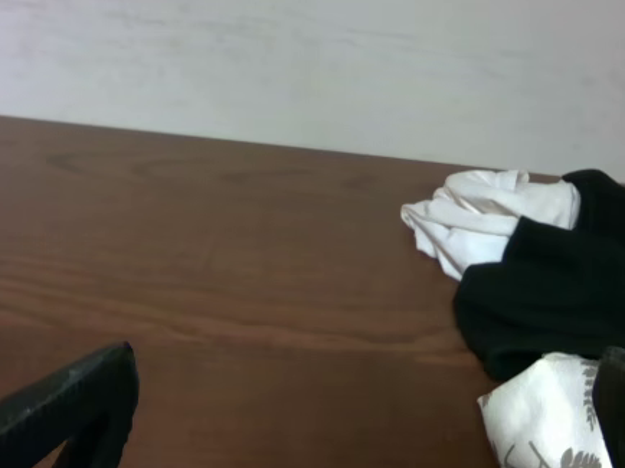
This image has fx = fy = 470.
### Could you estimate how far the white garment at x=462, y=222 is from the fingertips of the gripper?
12 inches

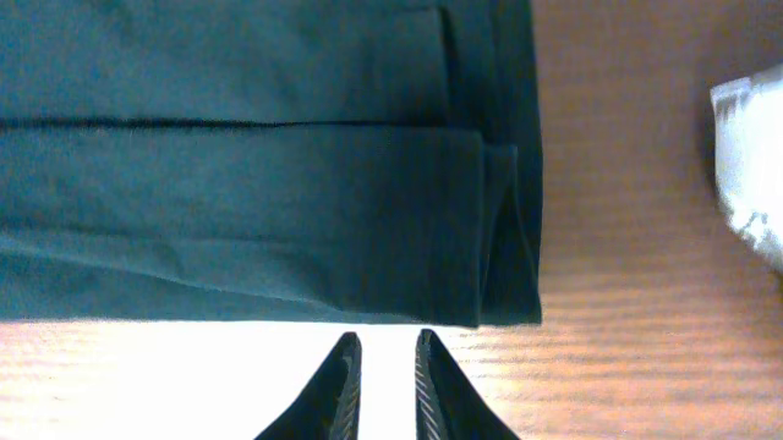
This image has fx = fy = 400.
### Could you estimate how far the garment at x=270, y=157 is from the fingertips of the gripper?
3 inches

